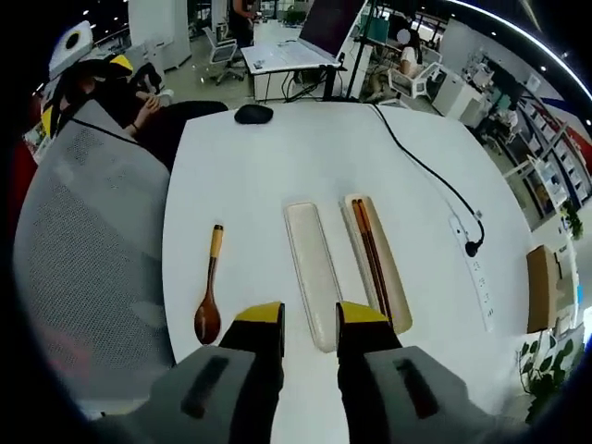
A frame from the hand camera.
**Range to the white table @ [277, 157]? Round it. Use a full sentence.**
The z-distance from the camera to the white table @ [277, 157] is 38 cm.

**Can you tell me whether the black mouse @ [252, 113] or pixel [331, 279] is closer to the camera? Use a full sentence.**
Measured from the camera, the closer of the black mouse @ [252, 113] and pixel [331, 279] is pixel [331, 279].

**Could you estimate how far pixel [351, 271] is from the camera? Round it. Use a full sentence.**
The camera sees pixel [351, 271] at a depth of 28 cm.

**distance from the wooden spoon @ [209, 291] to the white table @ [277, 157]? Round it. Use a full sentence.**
The wooden spoon @ [209, 291] and the white table @ [277, 157] sit about 28 cm from each other.

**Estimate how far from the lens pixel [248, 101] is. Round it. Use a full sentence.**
In camera coordinates, pixel [248, 101] has a depth of 187 cm.

